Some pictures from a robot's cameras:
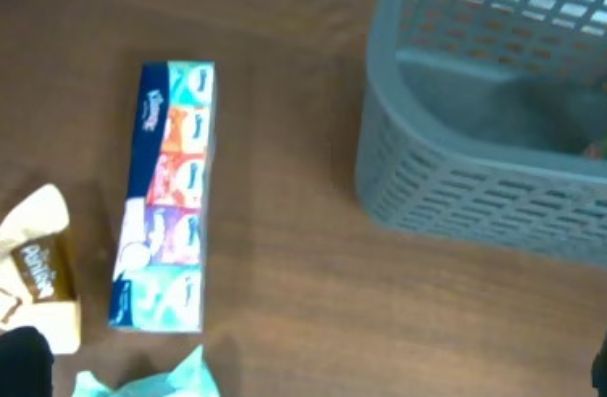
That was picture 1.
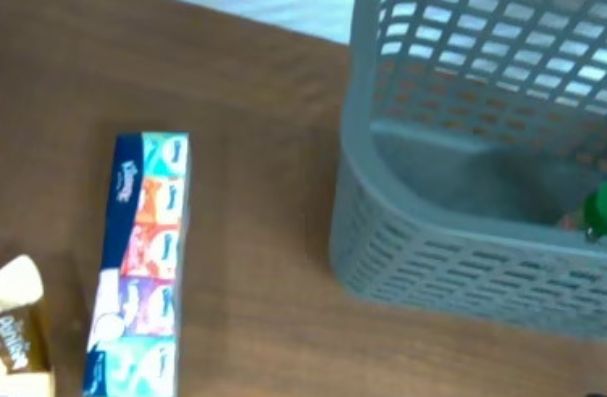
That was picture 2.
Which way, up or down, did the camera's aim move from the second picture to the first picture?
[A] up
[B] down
[B] down
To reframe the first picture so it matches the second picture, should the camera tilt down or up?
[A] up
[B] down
[A] up
